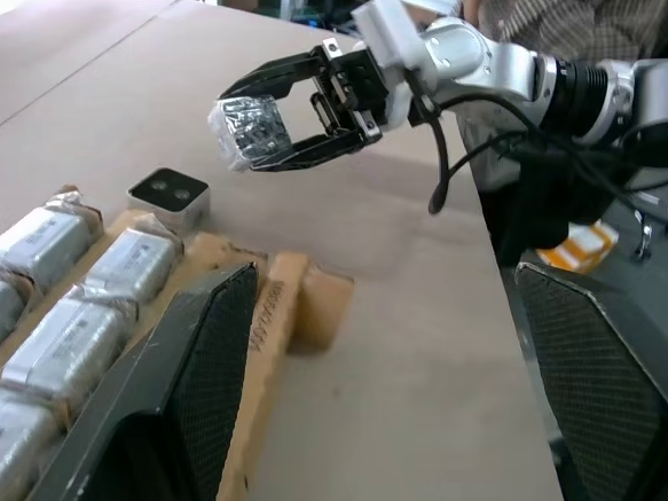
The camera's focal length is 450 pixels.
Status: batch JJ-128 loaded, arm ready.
Say which is nearer to the lens: the spot at pixel (186, 313) or the checked shirt at pixel (550, 15).
Answer: the spot at pixel (186, 313)
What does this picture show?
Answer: A robot arm with a black two-fingered gripper holds a small plastic-wrapped item above a table, near a cardboard tray of silvery wrapped packages, with another gripper's dark fingers in the foreground.
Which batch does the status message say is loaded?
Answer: JJ-128
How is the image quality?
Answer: Slightly soft and grainy
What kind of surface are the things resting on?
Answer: They are on a plain, light beige-grey tabletop.
What's the camera's distance to the spot at pixel (122, 126)?
Answer: approximately 14.0 inches
